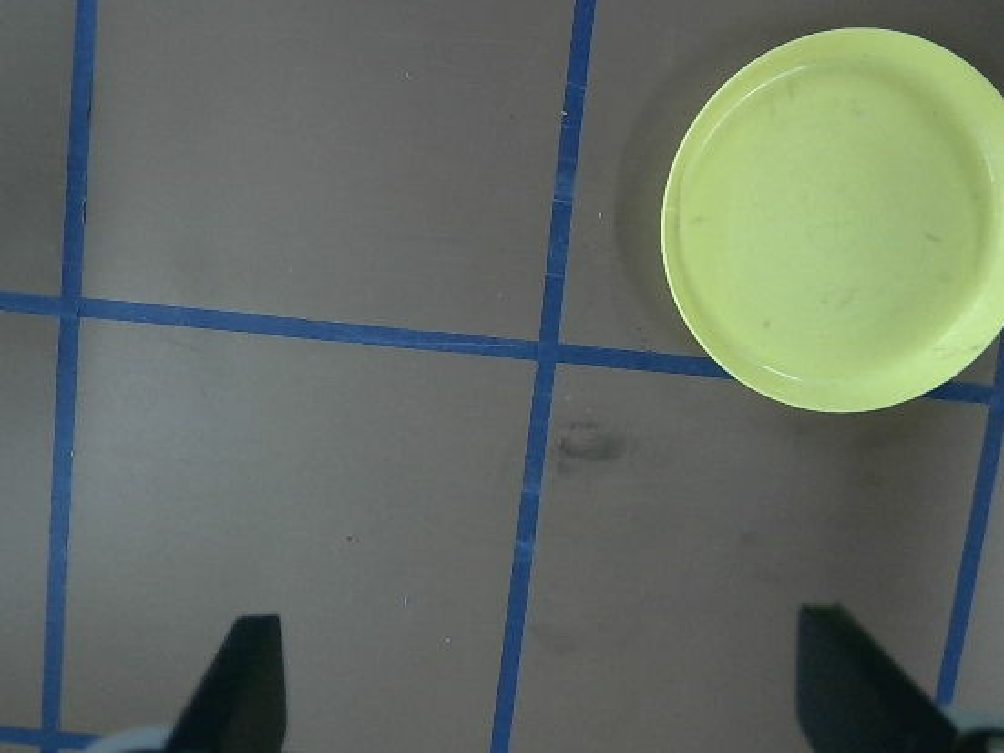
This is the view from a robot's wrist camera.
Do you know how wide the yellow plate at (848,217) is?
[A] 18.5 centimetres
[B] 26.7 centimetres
A
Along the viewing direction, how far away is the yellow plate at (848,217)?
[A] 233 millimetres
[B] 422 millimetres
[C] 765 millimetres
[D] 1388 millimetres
B
